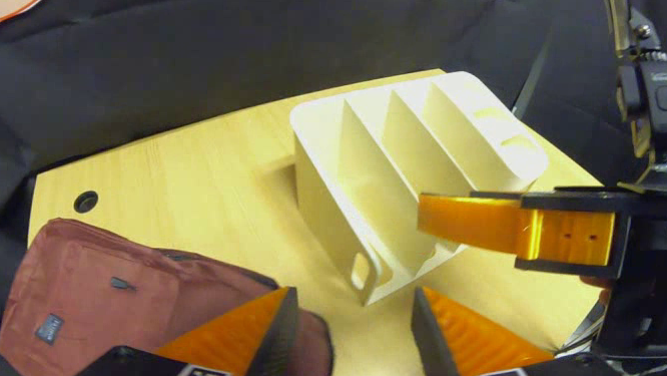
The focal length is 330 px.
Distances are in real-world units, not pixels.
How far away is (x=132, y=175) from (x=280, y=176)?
0.141 m

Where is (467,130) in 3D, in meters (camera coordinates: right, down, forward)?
(0.082, -0.039, 0.180)

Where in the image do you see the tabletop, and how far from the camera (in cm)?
(211, 193), 24.7 cm

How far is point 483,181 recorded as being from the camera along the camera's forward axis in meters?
0.178

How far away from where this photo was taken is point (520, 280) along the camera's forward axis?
204 millimetres

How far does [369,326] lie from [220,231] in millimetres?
129

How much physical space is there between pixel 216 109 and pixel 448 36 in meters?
0.273

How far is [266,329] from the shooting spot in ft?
0.358

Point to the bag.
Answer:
(111,313)

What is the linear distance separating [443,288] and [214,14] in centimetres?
27.6

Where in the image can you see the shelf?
(402, 172)

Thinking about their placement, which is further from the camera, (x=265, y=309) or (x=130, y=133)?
(x=130, y=133)

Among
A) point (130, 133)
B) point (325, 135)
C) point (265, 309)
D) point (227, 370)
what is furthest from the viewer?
point (130, 133)

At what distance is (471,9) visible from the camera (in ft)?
0.903

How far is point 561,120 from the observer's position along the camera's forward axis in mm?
379

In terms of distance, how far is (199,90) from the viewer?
0.853ft

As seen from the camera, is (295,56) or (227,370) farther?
(295,56)

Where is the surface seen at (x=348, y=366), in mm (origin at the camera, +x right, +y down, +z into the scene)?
(7, 125, 169)

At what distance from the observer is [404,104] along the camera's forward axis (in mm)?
184

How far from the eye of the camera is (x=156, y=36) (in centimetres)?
18.5
